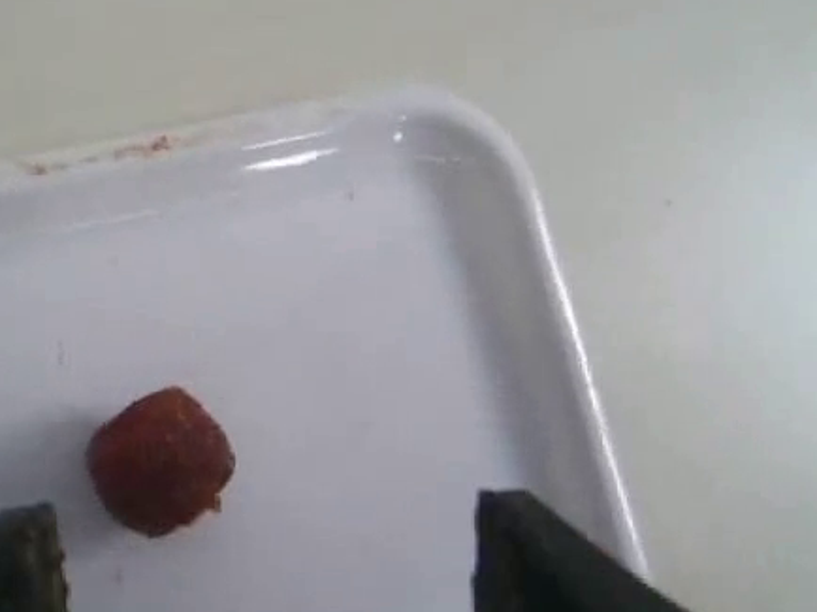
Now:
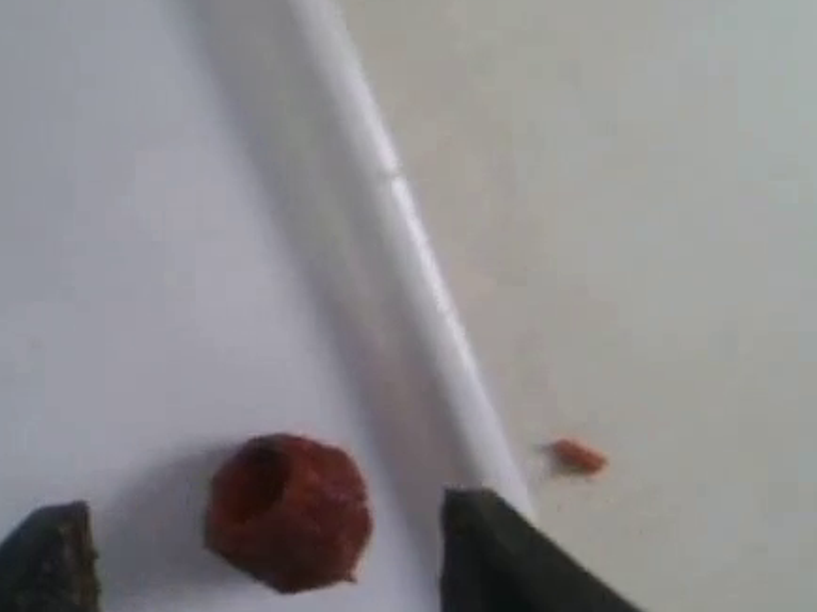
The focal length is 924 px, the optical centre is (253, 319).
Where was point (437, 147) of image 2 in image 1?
out of view
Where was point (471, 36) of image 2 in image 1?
[681, 565]
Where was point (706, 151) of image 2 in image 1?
out of view
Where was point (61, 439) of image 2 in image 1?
out of view
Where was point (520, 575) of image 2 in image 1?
on the gripper
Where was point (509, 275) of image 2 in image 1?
out of view
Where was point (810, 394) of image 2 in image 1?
out of view
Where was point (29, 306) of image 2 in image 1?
out of view
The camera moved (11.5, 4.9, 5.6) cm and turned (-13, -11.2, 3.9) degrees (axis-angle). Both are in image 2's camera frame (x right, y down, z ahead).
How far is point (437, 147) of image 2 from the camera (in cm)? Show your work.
Match in image 1: out of view, so can't triangulate
Estimated depth: about 15.6 cm
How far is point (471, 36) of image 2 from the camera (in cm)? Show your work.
Match in image 1: (681, 565)
Lens distortion: small
Corrected for the turn = (681, 565) rotated by (13, 11.2, -3.9) degrees = (917, 327)
Shift in x = 917 - 471 = 446 px
Pixels from centre = 917 - 253 = 664 px
Depth = (focal length * move right - pixels from centre * move ahead) / shift = (924 * 11.5 - 664 * 5.6) / 446 = (10626 - 3718.4) / 446 = 6907.6 / 446 = 15.5 cm
